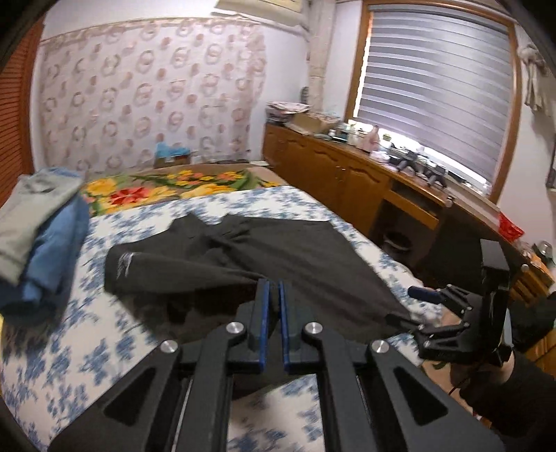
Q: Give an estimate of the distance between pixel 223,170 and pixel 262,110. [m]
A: 1.124 m.
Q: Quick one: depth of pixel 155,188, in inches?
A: 40.1 in.
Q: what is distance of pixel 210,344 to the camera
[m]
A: 0.064 m.
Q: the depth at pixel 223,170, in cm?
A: 135.8 cm.
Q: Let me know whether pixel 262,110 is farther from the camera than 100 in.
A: No.
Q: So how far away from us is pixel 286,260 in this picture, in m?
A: 0.302 m.
